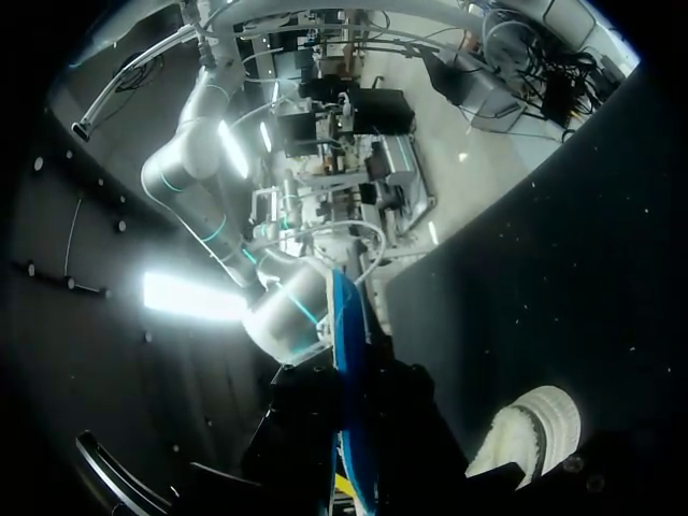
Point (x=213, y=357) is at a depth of 3.2m.
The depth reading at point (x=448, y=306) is 0.3m.
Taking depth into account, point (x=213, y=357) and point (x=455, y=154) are 4.4m apart.
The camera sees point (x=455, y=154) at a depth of 1.2m.
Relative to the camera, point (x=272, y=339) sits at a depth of 0.3m.
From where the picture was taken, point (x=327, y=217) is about 3.8m away.
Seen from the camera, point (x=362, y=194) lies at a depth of 2.3m.
